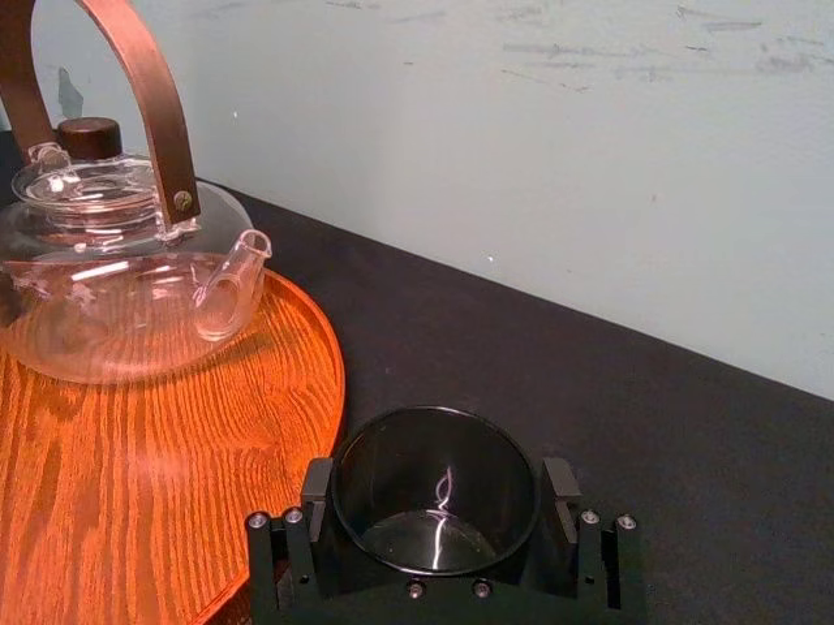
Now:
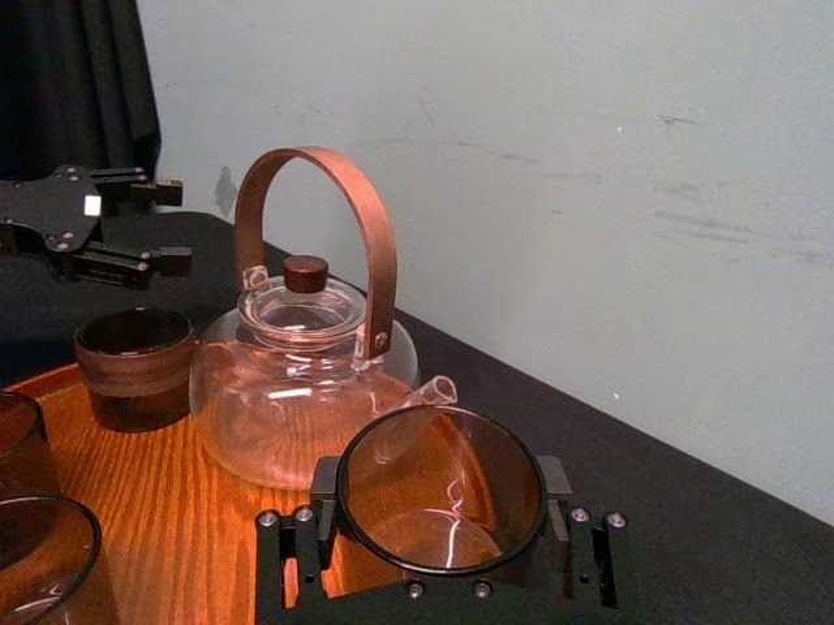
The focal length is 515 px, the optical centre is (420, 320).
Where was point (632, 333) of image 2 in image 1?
[496, 189]
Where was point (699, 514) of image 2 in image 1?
[562, 356]
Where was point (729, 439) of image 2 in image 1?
[595, 284]
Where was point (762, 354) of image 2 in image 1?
[618, 189]
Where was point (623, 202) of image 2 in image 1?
[470, 40]
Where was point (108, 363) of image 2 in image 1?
out of view
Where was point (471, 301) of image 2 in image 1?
[339, 182]
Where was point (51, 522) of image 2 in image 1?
out of view
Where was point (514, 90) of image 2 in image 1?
out of view
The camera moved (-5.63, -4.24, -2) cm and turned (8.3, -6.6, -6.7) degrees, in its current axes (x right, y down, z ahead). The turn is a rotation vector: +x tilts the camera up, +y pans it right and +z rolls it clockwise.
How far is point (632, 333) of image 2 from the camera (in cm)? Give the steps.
Match in image 1: (496, 189)
Lens distortion: small
With the camera's turn undone = (496, 189) rotated by (-8.3, 6.6, 6.7) degrees = (566, 277)
Parallax in x = 566 - 632 = -66 px
Pixels from centre = 566 - 420 = 146 px
Depth = (focal length * move right - pixels from centre * move ahead) / parallax = (515 * (-5.63) - 146 * (-2)) / (-66) = (-2899.45 - (-292)) / (-66) = -2607.45 / (-66) = 39.5 cm
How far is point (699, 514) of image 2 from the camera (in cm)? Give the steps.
Match in image 1: (562, 356)
Lens distortion: small
With the camera's turn undone = (562, 356) rotated by (-8.3, 6.6, 6.7) degrees = (622, 456)
Parallax in x = 622 - 699 = -77 px
Pixels from centre = 622 - 420 = 202 px
Depth = (focal length * move right - pixels from centre * move ahead) / parallax = (515 * (-5.63) - 202 * (-2)) / (-77) = (-2899.45 - (-404)) / (-77) = -2495.45 / (-77) = 32.4 cm
